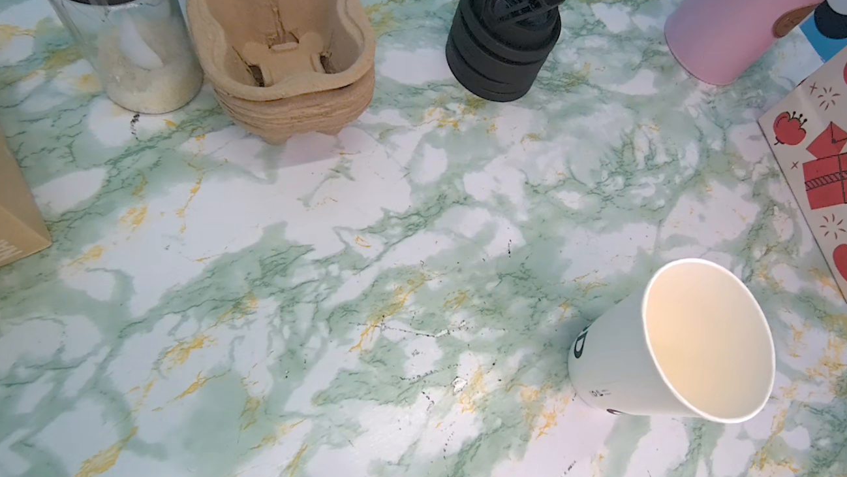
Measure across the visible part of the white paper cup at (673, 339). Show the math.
Actual span ~ 8.6 cm
Opposite edges: (666, 414), (681, 259)
Span in the image = sqrt((681 - 666)**2 + (414 - 259)**2) = 156 px
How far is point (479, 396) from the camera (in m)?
0.312
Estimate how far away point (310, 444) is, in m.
0.274
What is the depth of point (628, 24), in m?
0.497
